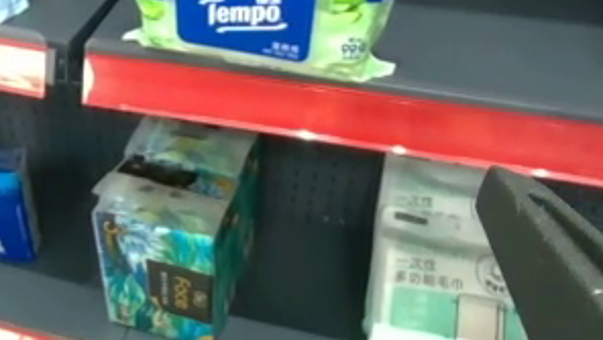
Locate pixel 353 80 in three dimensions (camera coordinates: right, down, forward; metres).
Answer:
(0.035, -0.062, 0.494)

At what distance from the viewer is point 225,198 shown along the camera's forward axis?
0.676 meters

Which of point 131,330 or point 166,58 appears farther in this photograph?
point 131,330

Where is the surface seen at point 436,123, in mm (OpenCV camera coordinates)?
(91, -31, 490)

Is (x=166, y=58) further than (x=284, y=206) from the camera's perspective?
No

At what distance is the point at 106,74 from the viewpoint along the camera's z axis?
1.634ft

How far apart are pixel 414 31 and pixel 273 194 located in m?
0.413

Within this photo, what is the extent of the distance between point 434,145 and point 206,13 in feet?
0.597

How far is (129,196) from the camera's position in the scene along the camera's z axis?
647 mm

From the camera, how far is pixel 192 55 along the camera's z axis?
1.613 ft

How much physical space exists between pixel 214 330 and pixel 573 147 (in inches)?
16.39

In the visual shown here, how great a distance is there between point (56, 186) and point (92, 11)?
45.5 centimetres

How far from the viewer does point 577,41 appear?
1.879ft

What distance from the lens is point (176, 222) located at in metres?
0.646

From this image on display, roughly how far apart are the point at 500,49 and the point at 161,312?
428 millimetres

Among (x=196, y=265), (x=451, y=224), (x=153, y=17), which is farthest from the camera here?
(x=451, y=224)

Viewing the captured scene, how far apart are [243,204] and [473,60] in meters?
0.311

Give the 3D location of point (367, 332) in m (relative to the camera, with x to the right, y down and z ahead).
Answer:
(0.072, 0.182, 0.760)

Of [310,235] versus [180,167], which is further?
[310,235]

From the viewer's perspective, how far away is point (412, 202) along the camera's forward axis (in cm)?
82.8

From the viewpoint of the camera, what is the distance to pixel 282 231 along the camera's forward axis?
0.916 meters

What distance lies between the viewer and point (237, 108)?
0.495 m

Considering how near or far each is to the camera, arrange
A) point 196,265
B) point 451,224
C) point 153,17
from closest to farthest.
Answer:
point 153,17 < point 196,265 < point 451,224
